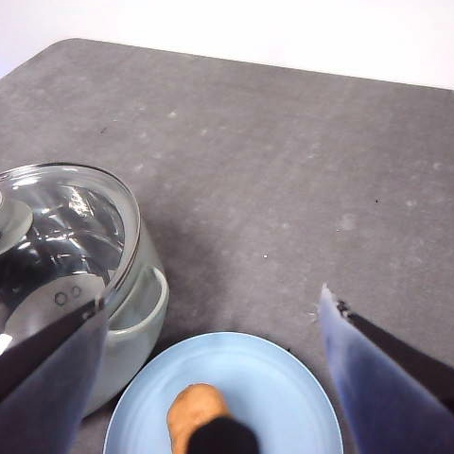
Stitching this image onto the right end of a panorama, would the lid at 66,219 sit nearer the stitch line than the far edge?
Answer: yes
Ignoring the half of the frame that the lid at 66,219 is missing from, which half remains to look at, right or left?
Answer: left
